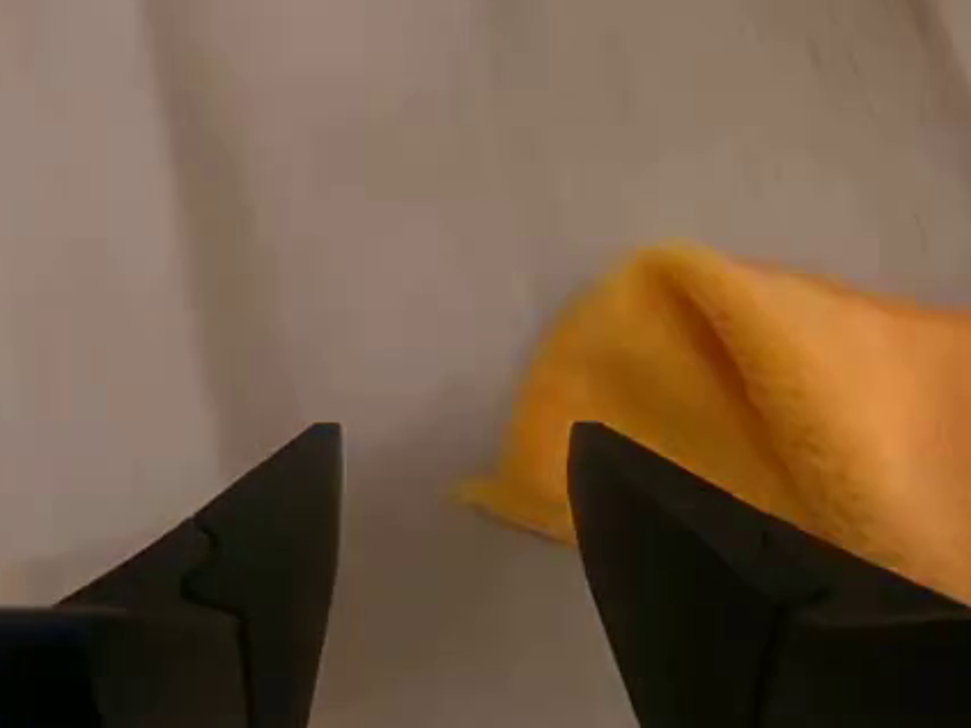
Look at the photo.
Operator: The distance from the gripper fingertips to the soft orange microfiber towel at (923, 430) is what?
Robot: approx 0.074 metres
